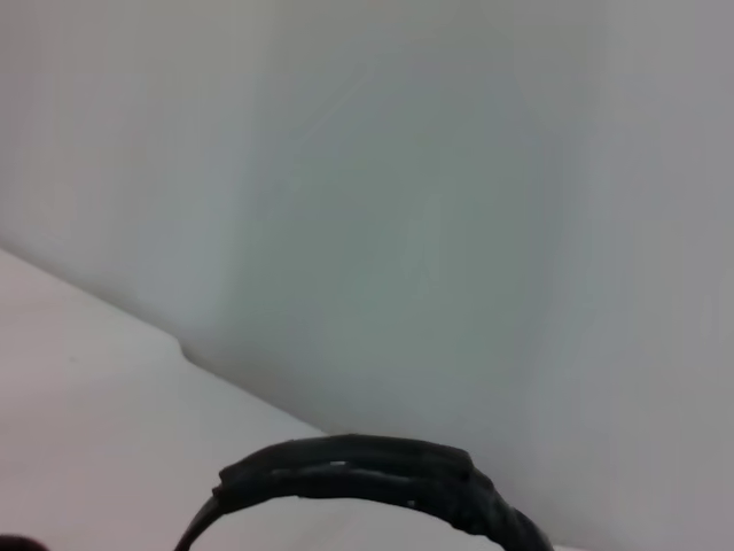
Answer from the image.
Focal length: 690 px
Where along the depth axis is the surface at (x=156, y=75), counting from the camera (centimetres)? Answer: 59.2 centimeters.
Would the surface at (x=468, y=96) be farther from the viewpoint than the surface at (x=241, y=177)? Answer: No.
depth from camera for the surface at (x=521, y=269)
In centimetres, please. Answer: 42.0 centimeters.
